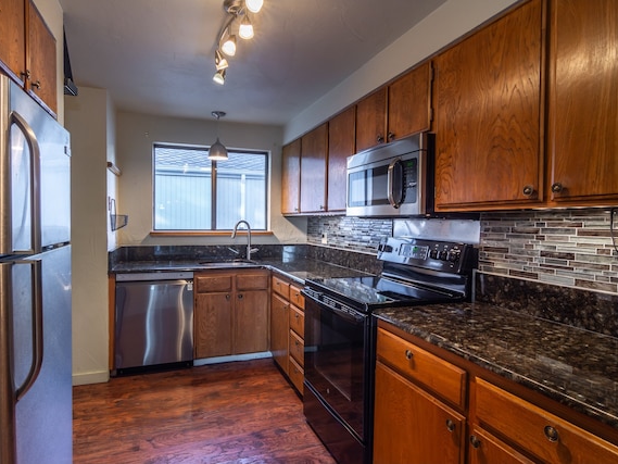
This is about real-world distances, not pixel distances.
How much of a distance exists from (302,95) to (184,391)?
99.3 inches

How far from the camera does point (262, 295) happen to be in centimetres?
339

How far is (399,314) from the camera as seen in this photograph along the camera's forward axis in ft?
5.24

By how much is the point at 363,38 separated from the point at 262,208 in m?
2.40

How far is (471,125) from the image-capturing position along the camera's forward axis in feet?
5.15

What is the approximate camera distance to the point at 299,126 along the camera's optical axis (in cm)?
355

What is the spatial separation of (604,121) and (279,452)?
212 cm

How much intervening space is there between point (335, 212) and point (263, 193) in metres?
1.55

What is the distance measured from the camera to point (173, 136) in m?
3.69

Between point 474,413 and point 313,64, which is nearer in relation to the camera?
point 474,413

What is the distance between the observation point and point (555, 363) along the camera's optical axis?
1075 millimetres

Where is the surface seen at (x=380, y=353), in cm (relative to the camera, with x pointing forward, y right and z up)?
(164, 32, -54)

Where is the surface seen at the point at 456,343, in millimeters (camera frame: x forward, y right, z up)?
(1241, 496, -377)

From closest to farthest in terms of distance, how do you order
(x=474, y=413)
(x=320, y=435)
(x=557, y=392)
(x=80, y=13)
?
(x=557, y=392) < (x=474, y=413) < (x=80, y=13) < (x=320, y=435)

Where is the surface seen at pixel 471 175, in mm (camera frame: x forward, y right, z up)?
(1577, 694, 241)

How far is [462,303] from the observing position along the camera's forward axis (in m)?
1.82

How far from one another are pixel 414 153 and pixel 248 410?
1999mm

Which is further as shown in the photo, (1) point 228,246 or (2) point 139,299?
(1) point 228,246

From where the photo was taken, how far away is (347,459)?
6.12ft

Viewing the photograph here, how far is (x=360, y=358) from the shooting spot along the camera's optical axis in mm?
1766

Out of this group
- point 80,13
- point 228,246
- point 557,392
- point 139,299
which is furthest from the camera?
point 228,246

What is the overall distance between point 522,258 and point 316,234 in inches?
95.5

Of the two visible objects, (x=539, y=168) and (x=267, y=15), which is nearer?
(x=539, y=168)
